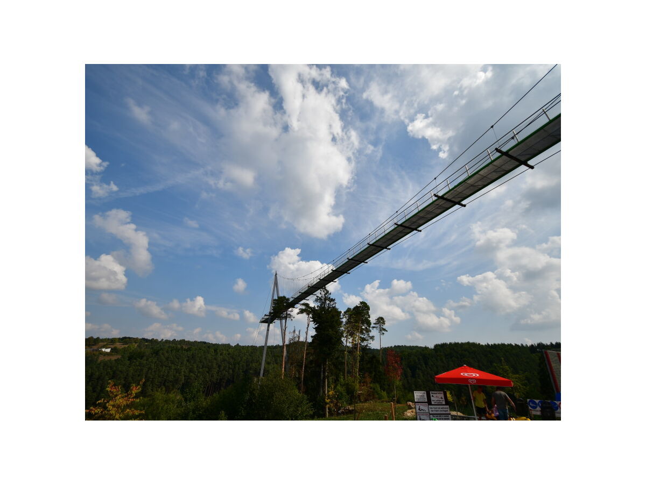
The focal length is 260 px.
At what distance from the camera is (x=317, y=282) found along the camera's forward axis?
23.5 m

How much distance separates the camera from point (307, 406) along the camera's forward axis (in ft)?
81.1

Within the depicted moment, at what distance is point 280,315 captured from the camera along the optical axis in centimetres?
3019

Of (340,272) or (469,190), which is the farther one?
(340,272)

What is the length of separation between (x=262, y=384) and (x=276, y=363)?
5710cm

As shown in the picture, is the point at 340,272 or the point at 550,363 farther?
the point at 340,272

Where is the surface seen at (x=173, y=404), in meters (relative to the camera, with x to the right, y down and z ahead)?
(-18.64, 20.25, 32.28)

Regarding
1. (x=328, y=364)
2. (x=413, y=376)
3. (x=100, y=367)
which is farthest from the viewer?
(x=413, y=376)

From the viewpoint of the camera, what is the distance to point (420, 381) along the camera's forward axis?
65.0 meters

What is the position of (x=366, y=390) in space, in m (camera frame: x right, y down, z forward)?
(5.42, 18.31, 31.94)

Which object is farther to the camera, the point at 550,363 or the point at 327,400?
the point at 327,400

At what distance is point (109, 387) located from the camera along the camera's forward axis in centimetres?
2264

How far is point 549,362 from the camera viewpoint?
10.5 meters

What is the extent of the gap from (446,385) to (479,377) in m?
63.3

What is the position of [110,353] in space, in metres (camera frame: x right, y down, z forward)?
(-65.37, 34.13, 79.44)

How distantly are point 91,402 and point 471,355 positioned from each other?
302 feet

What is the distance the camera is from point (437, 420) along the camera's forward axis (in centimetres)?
1009

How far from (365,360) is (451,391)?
70.8 ft

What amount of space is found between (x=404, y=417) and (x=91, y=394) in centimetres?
6660

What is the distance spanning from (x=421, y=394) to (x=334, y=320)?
23222mm

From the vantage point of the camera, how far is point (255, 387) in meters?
25.3

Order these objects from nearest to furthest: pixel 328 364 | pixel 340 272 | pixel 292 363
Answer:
pixel 340 272
pixel 328 364
pixel 292 363

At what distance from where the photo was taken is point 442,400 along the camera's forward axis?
1037 centimetres
